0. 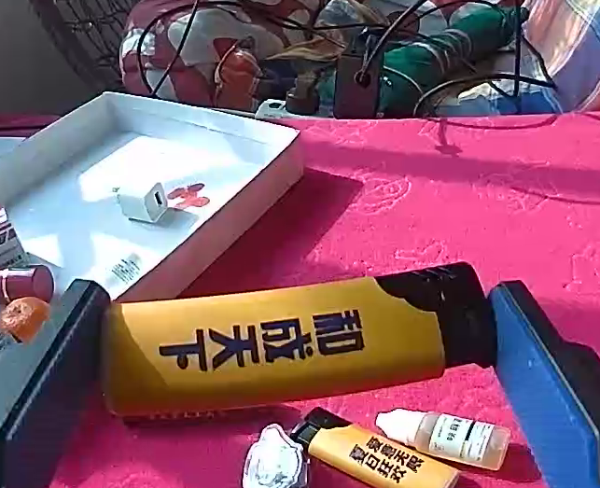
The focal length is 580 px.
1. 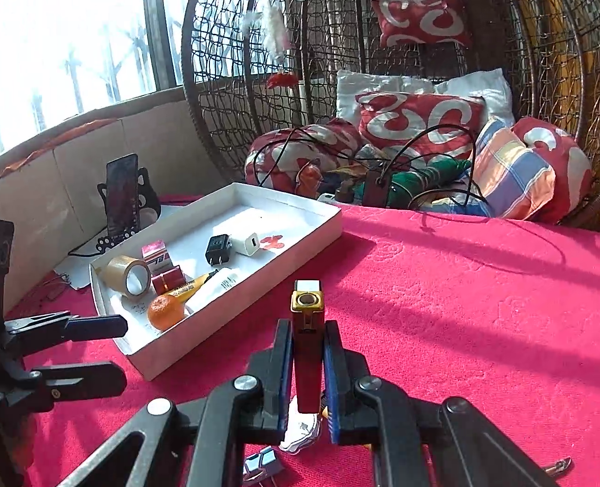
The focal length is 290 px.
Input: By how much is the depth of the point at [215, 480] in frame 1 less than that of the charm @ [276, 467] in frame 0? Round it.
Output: 21 cm
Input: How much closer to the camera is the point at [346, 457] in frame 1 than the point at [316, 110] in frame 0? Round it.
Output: 41 cm
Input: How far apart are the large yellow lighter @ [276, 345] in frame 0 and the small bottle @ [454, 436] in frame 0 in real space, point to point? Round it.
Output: 16 cm
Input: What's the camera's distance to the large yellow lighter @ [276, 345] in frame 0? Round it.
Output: 11 cm
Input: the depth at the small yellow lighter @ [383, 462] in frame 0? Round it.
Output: 24 cm
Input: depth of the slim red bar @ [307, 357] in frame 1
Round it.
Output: 11 cm
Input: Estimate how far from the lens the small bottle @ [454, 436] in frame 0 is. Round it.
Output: 24 cm
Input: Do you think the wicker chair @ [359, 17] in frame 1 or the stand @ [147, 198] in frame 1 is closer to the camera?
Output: the stand
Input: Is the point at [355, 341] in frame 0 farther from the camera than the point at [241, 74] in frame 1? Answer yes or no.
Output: no
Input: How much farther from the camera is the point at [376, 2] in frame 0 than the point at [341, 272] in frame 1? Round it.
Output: 47 cm
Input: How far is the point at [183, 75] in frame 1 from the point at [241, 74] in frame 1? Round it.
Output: 20 cm
